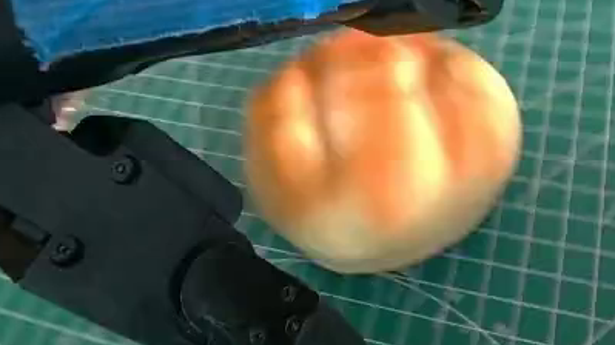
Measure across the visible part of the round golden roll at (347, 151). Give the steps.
Real size ≈ 7.3 cm
Endpoints: (242, 151), (520, 151)
Size in pixels = 520 − 242 = 278 px
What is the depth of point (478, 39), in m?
0.229
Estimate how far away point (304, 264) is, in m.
0.184
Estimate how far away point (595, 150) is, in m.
0.193
